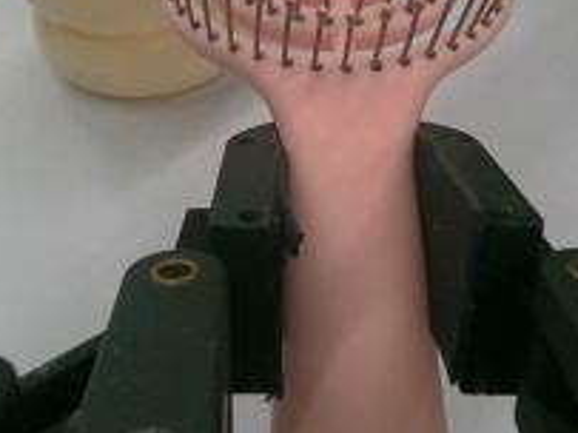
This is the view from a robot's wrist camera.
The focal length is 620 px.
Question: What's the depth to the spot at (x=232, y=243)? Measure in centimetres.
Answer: About 7.7 centimetres.

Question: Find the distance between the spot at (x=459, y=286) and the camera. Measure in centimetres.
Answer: About 8.1 centimetres.

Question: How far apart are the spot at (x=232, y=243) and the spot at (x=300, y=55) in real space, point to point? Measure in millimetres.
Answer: About 33 millimetres.

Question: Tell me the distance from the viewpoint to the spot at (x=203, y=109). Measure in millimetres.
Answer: About 263 millimetres.

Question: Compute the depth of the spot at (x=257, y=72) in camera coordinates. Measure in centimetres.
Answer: About 9.5 centimetres.

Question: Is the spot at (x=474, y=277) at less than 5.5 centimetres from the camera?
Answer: No.

